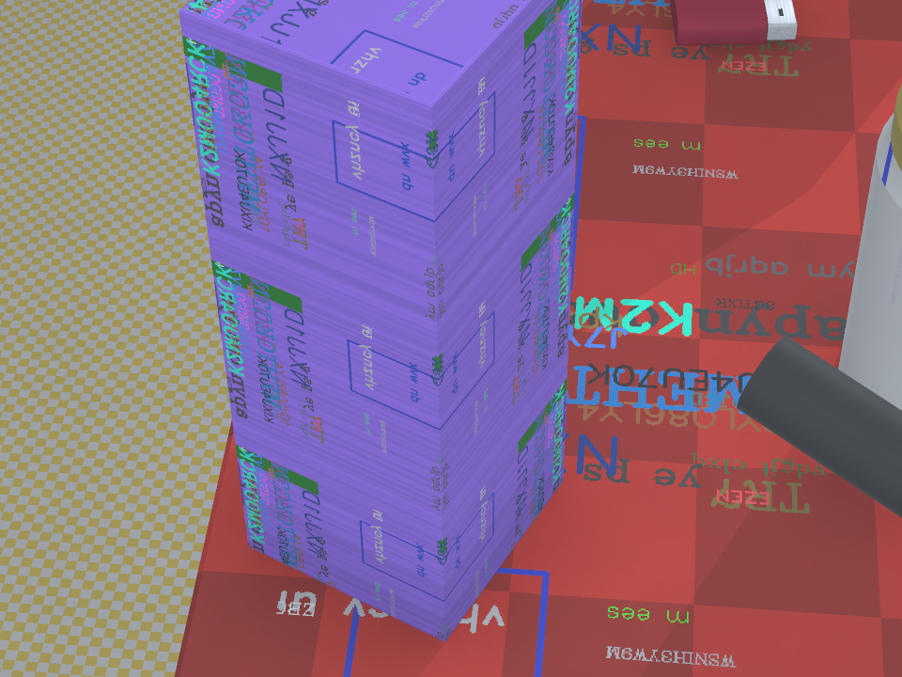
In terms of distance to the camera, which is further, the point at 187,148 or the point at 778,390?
the point at 187,148

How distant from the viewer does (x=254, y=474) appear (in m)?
0.629

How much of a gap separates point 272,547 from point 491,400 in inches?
3.97

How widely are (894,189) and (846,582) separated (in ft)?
0.403

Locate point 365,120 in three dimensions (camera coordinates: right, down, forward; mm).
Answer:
(-20, -51, 500)

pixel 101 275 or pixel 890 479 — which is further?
pixel 101 275

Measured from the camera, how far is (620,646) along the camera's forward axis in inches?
24.88

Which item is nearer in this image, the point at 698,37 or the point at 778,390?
the point at 778,390

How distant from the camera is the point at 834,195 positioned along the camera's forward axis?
76.7 cm

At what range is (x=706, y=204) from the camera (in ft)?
2.509

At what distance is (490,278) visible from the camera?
556mm

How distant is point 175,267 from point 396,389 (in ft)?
4.306

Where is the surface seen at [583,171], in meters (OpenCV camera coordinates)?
(0.049, -0.061, 0.778)

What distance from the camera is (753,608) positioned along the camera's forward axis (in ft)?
2.102

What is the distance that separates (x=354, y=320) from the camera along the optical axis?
21.76 inches

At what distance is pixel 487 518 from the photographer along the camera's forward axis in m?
0.624

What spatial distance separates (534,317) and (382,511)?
70mm
